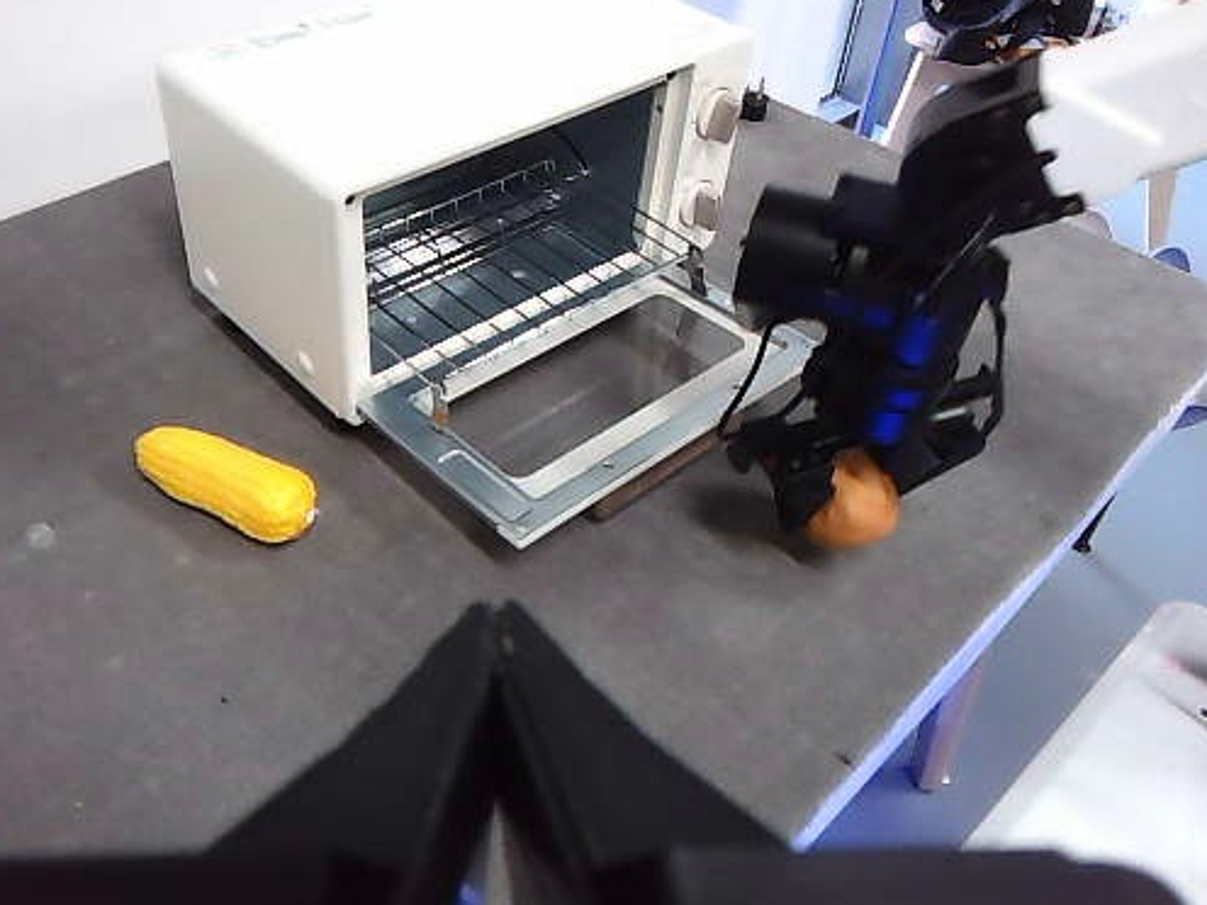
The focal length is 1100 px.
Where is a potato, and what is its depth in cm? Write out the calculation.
Pixel: (855, 509)
Opposite edges: (841, 548), (877, 466)
Span in pixels = sqrt((877 - 841)^2 + (548 - 466)^2) = 90 px
Physical span ≈ 5.3 cm
Distance from the camera = focal length * physical span / span in pixels = 1100 * 5.3 / 90 = 64.8 cm
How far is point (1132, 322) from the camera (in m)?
0.85
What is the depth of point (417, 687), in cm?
10.5
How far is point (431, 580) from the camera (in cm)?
65.1
